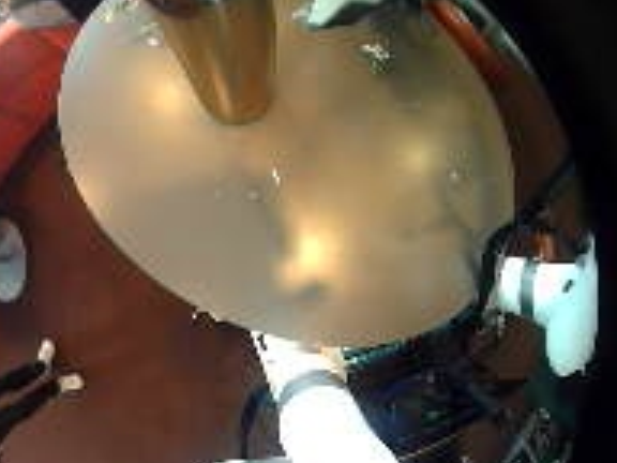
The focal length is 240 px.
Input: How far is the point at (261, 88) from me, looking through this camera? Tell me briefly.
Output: That's 27.0 cm.
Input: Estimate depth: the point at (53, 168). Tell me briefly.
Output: Roughly 86.0 cm from the viewpoint.
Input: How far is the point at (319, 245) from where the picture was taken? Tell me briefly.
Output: Around 34.1 cm.
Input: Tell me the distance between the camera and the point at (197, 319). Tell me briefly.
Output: Estimated at 98.3 cm.
